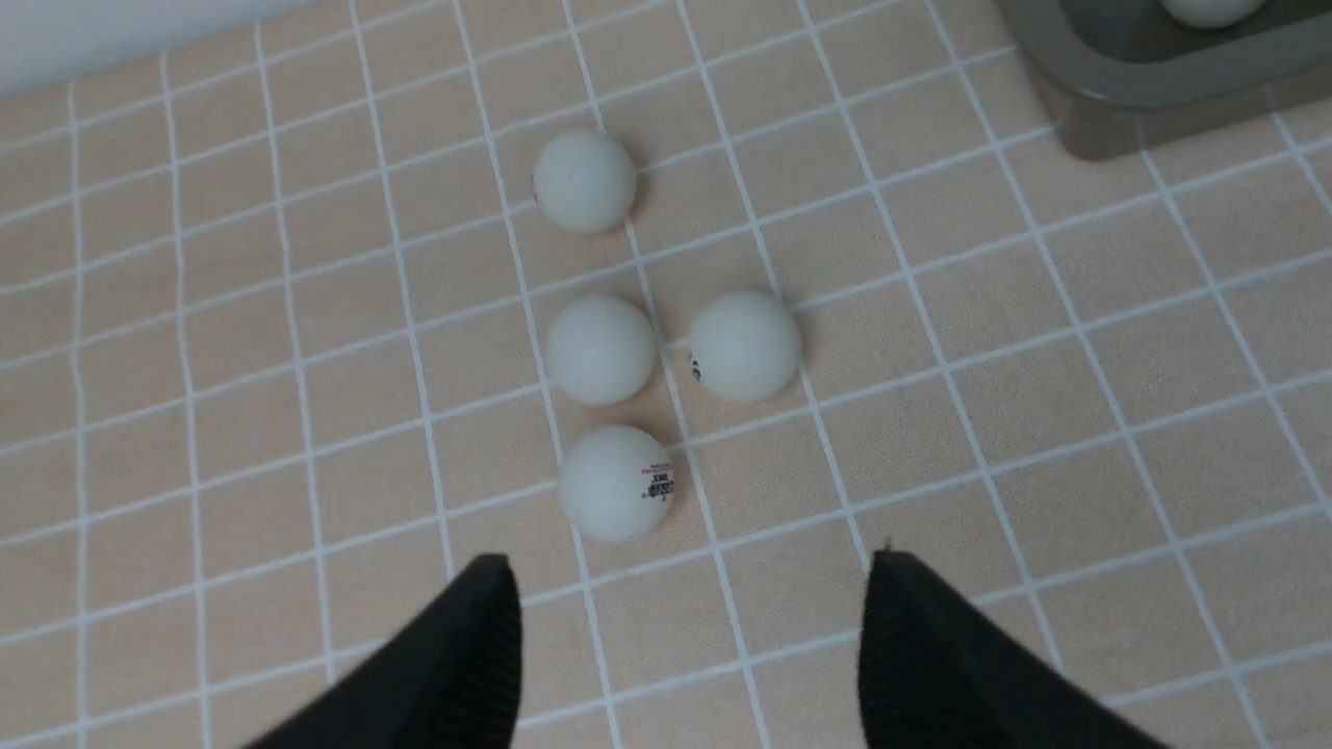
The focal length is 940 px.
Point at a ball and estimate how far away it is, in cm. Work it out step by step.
Position in the image: (617, 474)
Endpoints: (616, 425), (616, 541)
Span in pixels = 541 - 425 = 116 px
Actual span ≈ 3.8 cm
Depth = focal length × actual span / span in pixels = 940 × 3.8 / 116 = 30.8 cm
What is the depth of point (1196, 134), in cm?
34.9
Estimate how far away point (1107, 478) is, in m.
0.315
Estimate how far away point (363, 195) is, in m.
0.407
